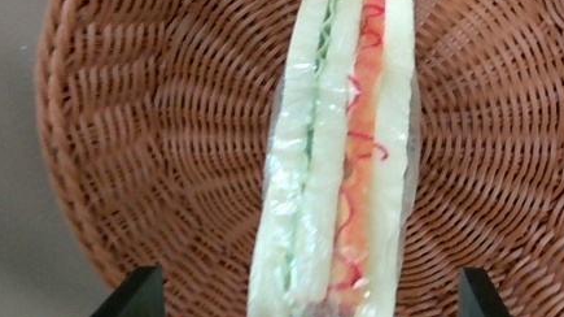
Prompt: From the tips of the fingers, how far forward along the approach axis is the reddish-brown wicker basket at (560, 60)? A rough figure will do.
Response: 9 cm.

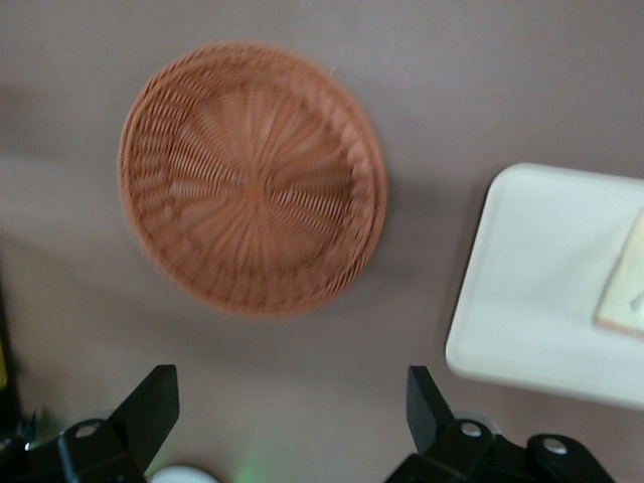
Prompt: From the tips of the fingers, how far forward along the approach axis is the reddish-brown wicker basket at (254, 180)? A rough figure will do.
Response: 30 cm.

